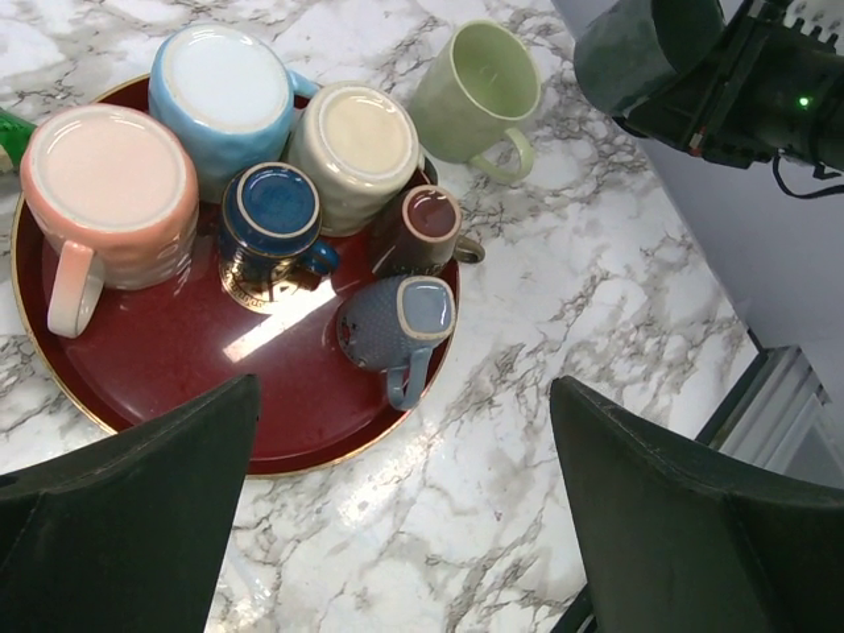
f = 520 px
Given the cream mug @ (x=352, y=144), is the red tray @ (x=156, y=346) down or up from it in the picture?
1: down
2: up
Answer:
1: down
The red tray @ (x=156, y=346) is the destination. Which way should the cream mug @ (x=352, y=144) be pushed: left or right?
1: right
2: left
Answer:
2: left
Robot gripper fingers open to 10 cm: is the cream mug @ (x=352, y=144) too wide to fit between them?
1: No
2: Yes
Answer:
1: No
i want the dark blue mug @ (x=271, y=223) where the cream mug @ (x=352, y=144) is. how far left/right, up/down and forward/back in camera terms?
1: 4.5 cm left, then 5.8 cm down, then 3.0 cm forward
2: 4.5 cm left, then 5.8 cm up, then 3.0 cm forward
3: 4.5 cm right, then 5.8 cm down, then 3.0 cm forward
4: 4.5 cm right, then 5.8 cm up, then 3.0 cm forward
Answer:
4: 4.5 cm right, then 5.8 cm up, then 3.0 cm forward
